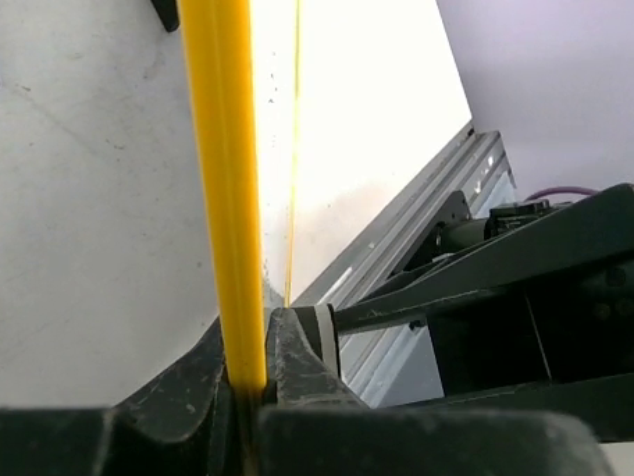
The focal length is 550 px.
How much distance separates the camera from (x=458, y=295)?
0.188m

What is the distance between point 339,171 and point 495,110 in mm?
414

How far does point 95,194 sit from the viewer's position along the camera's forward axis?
29.2cm

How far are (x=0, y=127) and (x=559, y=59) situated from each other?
27.33 inches

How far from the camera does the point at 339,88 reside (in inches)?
19.91

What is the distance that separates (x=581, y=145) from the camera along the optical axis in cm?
77.6

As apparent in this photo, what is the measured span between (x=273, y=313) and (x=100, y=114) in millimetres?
217

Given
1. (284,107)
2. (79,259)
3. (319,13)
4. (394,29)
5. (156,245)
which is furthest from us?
(394,29)

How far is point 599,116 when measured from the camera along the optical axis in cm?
74.8

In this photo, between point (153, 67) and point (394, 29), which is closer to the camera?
point (153, 67)

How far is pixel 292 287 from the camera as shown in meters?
0.415

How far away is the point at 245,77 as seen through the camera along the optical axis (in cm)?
5.8

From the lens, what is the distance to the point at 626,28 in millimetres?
688

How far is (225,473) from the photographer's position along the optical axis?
0.275 feet

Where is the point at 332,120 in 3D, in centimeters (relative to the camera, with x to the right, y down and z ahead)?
(1.3, -10.4, 49.0)

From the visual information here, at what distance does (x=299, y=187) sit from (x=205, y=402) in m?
0.362

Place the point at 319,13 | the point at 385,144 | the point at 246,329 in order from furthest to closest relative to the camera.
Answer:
1. the point at 385,144
2. the point at 319,13
3. the point at 246,329

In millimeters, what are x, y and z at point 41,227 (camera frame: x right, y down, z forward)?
(-138, -5, 265)

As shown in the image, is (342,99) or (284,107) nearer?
(284,107)

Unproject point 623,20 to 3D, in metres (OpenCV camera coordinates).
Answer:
(0.368, -0.261, 0.686)

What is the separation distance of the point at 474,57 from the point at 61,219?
66.1 cm

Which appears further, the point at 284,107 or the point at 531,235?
the point at 284,107

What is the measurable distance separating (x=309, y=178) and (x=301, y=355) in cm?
35.1
